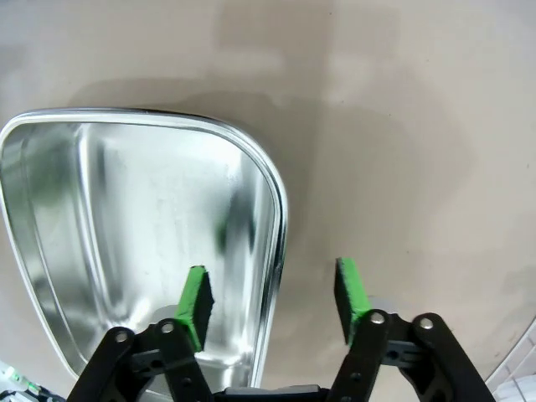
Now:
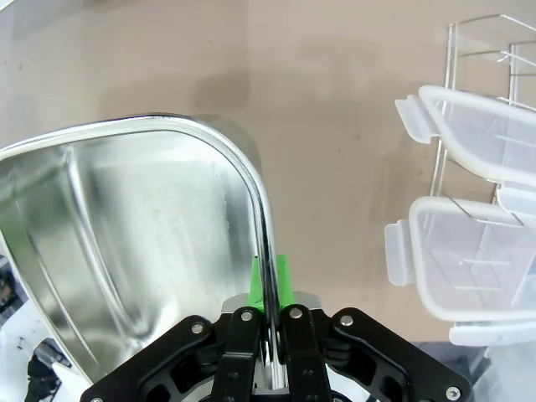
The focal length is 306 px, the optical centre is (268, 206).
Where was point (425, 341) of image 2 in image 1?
out of view
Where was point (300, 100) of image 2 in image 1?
[389, 283]
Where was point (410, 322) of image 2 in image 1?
out of view
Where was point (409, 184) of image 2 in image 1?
[480, 365]
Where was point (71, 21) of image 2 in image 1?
out of view
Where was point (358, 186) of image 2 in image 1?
hidden
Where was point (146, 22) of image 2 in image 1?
[82, 59]
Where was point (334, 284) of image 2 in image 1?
out of view
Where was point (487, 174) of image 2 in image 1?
out of view
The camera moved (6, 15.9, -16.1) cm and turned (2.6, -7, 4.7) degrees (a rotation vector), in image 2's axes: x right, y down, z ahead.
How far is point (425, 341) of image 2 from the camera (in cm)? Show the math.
Match in image 1: out of view, so can't triangulate
Depth ~ 41.1 cm
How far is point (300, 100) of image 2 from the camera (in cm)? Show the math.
Match in image 1: (389, 283)
Lens distortion: too large to triangulate
Depth ~ 31.4 cm
